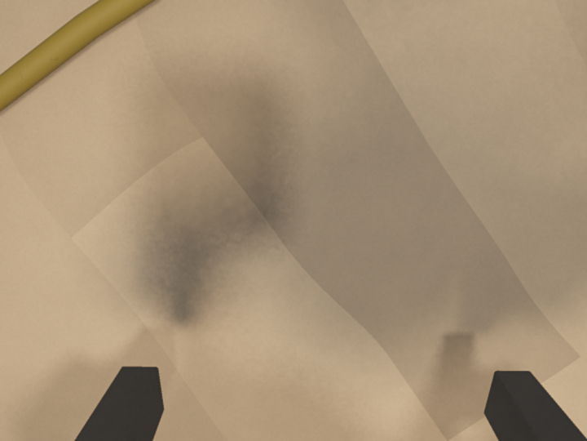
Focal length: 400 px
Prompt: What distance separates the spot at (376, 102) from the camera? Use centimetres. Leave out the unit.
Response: 11.2

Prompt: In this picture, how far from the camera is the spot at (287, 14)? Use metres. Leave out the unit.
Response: 0.108

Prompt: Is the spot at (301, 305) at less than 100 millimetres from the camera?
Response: no

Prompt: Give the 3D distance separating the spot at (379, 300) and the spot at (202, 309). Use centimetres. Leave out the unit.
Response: 5.4

